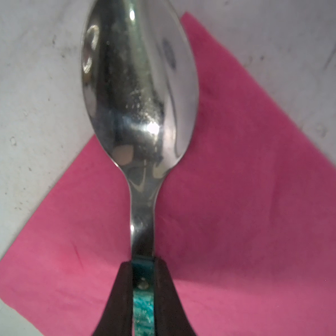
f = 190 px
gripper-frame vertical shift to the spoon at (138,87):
8 cm up.
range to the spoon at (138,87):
7 cm.
